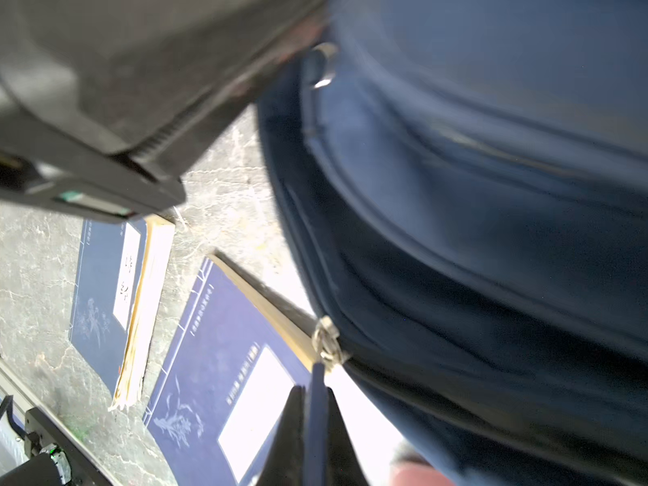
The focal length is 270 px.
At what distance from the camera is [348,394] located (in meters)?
0.18

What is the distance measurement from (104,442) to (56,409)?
116mm

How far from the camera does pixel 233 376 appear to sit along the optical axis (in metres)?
0.21

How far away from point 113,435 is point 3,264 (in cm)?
32.1

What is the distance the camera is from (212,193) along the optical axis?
22.1 cm

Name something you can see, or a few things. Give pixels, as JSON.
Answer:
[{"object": "bag", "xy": [529, 211]}, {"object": "metal slider", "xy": [329, 340]}]

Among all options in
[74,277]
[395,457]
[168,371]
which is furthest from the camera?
[74,277]

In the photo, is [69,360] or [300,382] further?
[69,360]

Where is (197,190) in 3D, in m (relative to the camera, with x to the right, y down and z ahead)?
(-0.109, -0.042, 0.228)

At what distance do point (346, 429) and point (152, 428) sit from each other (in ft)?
0.97

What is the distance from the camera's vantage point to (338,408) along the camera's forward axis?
0.262 feet

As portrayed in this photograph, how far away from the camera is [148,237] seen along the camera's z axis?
0.23m

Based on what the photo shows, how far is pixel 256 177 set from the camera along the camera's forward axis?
0.666 ft

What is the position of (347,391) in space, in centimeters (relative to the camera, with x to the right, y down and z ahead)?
(1.5, 9.4, 18.4)

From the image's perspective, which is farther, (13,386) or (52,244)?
(13,386)

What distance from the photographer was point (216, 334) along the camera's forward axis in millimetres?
212

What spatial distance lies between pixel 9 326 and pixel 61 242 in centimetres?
22.0

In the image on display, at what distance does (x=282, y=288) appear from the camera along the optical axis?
0.656 feet
